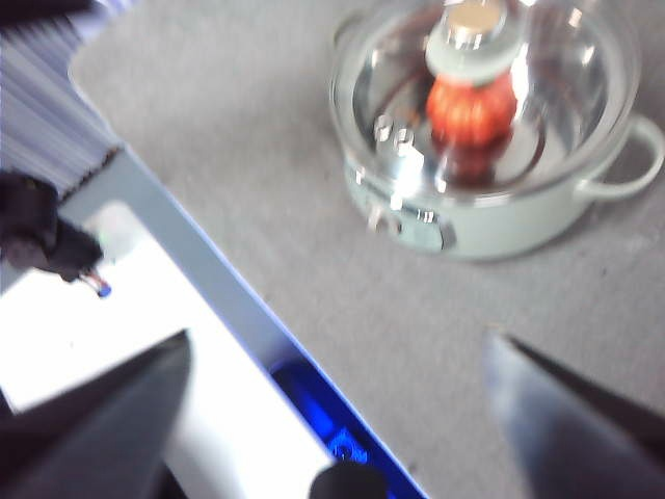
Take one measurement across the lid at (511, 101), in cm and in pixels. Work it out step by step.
Real size ≈ 23.4 cm
Endpoints: (331, 101), (633, 101)
Apparent size = 633 - 331 = 302 px
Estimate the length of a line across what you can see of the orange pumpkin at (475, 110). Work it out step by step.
Real size ≈ 7.7 cm
Endpoints: (427, 113), (515, 109)
Apparent size = √((515 - 427)² + (113 - 109)²) = 88 px
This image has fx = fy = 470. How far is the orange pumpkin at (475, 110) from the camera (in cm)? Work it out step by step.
Depth = focal length × real size / apparent size = 470 × 7.7 / 88 = 41.1 cm
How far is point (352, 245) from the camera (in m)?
0.503
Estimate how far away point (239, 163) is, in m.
0.579
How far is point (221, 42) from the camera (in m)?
0.668
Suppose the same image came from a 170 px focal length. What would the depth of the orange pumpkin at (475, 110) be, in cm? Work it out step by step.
Depth = focal length × real size / apparent size = 170 × 7.7 / 88 = 14.9 cm
